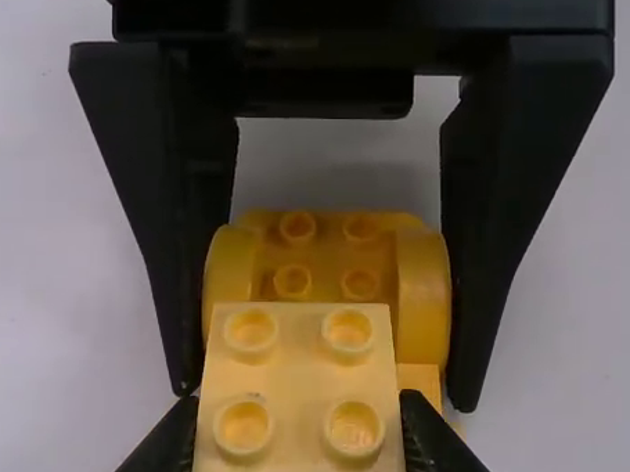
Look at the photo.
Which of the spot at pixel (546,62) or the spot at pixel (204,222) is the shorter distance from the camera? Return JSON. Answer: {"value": "spot at pixel (546,62)"}
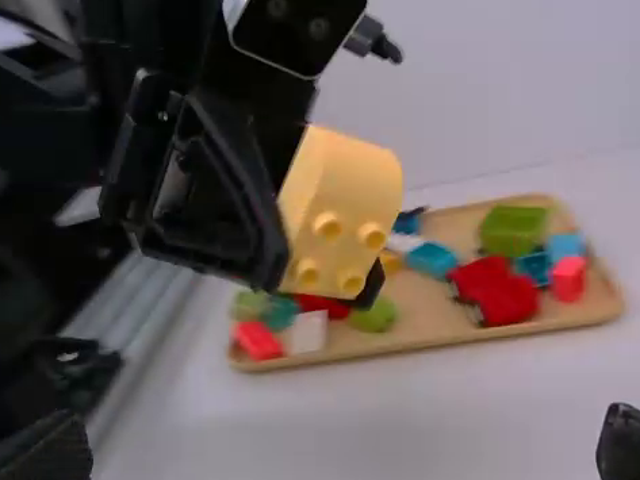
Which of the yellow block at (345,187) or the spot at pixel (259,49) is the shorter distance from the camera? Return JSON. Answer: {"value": "yellow block at (345,187)"}
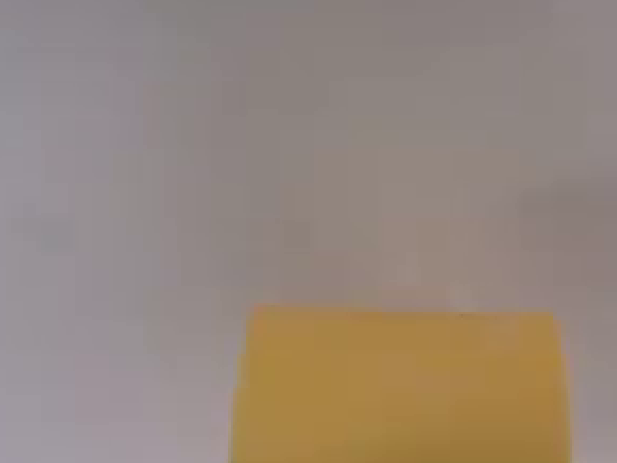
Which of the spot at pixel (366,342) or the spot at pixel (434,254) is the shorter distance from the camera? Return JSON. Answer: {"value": "spot at pixel (366,342)"}
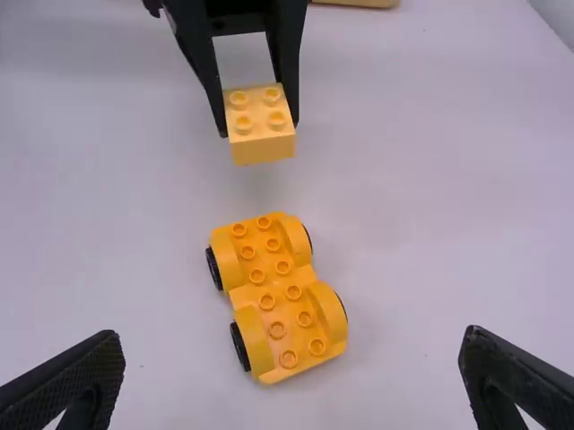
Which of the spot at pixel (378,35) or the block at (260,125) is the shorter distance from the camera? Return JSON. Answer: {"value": "block at (260,125)"}
